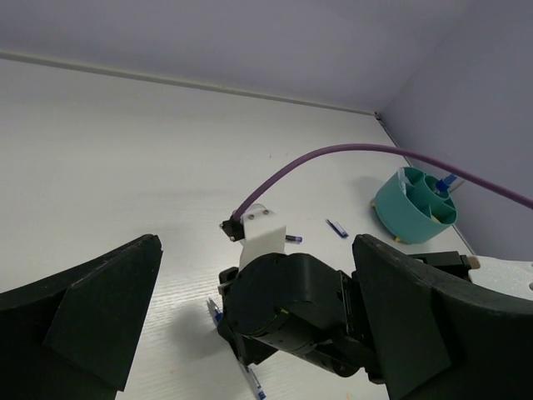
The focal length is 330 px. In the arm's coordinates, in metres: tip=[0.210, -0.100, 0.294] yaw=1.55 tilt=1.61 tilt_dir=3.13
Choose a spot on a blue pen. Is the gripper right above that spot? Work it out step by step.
Blue pen: at (213, 308)
Spot straight below the gripper: (156, 381)
Offset right in the image ≈ 0.053 m
Offset up in the image ≈ 0.091 m
Image right, in the arm's axes = (cos(yaw), sin(yaw)) = (cos(1.55), sin(1.55)) = (0.021, 1.000)
Image up, in the arm's axes = (-sin(yaw), cos(yaw)) = (-1.000, 0.021)
Move = offset right · image right + offset up · image up = 0.053 · (0.021, 1.000) + 0.091 · (-1.000, 0.021) = (-0.090, 0.055) m
New position = tip + move = (0.210, -0.100) + (-0.090, 0.055) = (0.120, -0.045) m
Length of the move = √((-0.090)² + 0.055²) = 0.105 m
Lined up (within 0.02 m)? 0.105 ≥ 0.02, so no
